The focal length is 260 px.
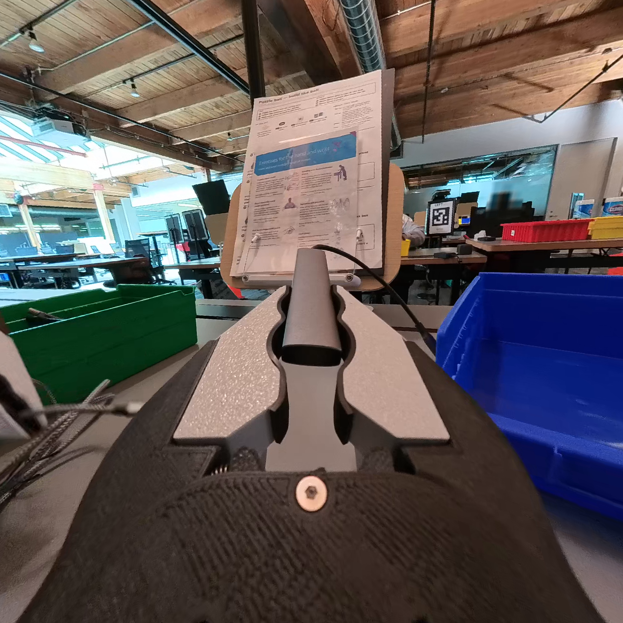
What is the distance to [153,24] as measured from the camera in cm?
313.8

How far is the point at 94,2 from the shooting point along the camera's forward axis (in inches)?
111.62

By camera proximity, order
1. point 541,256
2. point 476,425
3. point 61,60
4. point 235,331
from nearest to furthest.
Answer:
point 476,425 → point 235,331 → point 541,256 → point 61,60

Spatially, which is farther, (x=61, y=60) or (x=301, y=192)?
(x=61, y=60)

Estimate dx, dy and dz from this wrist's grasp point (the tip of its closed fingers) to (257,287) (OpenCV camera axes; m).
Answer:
(-0.101, -0.031, 0.335)

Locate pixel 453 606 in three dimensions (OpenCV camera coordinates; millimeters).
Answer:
(21, 43, 38)

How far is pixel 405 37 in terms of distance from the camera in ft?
10.79

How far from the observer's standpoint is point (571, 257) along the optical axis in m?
1.39

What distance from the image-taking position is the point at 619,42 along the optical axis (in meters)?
3.63

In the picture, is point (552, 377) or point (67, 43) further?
point (67, 43)

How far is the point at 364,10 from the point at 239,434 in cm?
339.9

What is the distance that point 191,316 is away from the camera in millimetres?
447

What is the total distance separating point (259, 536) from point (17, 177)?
736.2 centimetres

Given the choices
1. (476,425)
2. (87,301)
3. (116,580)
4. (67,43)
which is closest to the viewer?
(116,580)

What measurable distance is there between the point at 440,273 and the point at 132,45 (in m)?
4.71

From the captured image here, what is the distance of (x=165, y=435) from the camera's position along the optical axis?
0.06m

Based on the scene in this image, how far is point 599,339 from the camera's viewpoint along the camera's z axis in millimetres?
327

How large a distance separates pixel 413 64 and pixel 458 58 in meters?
0.67

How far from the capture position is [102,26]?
3153 mm

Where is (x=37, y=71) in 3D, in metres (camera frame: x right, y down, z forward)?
(-4.022, -3.517, 3.836)

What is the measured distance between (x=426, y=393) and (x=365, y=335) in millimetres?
29

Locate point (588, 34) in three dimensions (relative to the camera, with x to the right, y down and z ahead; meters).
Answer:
(3.741, -3.732, 3.527)

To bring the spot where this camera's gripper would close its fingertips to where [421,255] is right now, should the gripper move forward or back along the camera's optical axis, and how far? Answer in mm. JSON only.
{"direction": "forward", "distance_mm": 1551}

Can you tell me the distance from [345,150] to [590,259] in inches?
64.62

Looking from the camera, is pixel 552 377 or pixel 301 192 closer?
pixel 552 377

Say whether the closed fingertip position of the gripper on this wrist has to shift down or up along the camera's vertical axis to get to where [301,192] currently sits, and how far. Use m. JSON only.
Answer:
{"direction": "up", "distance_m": 0.211}

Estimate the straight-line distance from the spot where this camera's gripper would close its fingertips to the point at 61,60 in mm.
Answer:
6098
